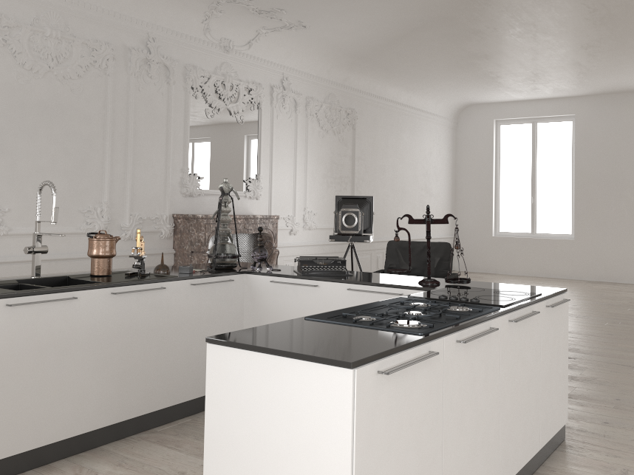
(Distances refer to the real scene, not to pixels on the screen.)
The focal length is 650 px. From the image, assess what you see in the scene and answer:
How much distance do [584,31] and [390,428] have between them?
8.11m

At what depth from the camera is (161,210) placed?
7783mm

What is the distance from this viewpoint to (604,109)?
43.4 feet

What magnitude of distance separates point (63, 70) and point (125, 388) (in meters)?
4.07

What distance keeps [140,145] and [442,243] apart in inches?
149

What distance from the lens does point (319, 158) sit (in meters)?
10.5

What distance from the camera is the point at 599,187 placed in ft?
43.7

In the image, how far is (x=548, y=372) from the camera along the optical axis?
11.8 feet

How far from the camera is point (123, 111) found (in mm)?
7249

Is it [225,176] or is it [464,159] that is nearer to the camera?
[225,176]

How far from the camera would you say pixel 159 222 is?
7.75 meters

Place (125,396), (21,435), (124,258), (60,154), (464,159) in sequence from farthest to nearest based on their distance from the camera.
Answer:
(464,159) > (124,258) > (60,154) > (125,396) > (21,435)

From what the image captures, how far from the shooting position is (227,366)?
219 centimetres

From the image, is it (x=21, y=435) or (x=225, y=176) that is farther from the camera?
(x=225, y=176)

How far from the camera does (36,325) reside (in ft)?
10.9

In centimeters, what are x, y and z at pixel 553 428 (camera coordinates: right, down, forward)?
(131, 105, 371)

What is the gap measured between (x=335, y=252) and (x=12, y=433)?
7.91m

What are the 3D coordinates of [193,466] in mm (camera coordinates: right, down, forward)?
(-632, 1165, 3437)

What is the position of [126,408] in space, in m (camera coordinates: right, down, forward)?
(-1.09, 0.97, 3.82)

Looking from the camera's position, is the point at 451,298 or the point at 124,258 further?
the point at 124,258

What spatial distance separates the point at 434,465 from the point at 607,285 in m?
11.5

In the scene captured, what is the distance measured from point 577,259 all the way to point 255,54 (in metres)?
8.36

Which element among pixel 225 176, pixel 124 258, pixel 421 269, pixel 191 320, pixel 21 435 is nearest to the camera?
pixel 21 435
